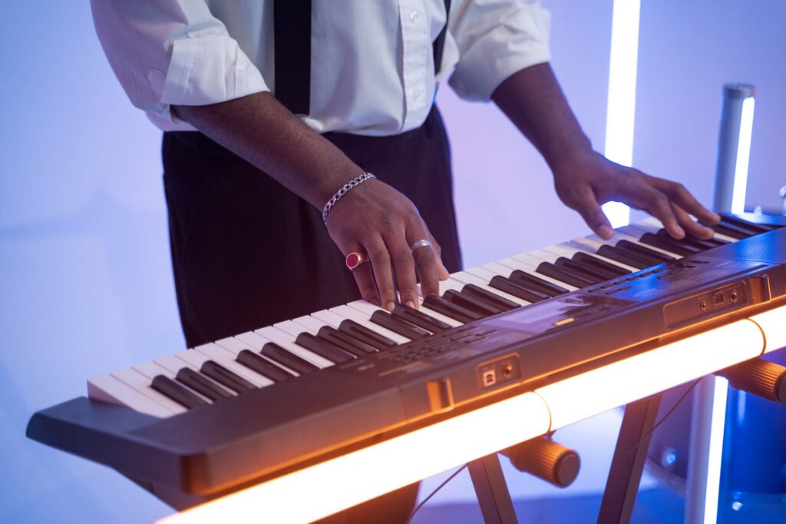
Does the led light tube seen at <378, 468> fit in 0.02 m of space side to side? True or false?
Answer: False.
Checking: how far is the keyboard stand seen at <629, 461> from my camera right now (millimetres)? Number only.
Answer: 1456
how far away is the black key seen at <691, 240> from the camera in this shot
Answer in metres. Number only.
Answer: 1.441
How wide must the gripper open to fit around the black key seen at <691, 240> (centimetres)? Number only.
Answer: 1.2
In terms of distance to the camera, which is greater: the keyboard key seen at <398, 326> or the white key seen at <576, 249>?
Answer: white key
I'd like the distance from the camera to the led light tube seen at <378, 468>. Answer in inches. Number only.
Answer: 41.1
